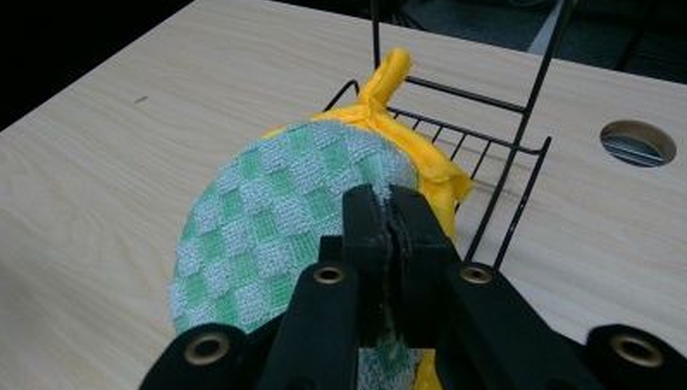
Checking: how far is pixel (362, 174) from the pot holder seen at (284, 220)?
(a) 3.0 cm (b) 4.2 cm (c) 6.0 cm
(a) 3.0 cm

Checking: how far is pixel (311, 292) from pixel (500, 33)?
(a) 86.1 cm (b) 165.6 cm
(b) 165.6 cm

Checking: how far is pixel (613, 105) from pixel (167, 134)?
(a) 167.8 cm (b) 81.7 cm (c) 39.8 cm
(c) 39.8 cm

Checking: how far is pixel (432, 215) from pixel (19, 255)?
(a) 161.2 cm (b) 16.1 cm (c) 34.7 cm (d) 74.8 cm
(c) 34.7 cm

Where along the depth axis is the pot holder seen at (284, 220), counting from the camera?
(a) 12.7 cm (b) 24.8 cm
(a) 12.7 cm

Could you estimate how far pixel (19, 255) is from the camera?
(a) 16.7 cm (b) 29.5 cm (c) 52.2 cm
(b) 29.5 cm

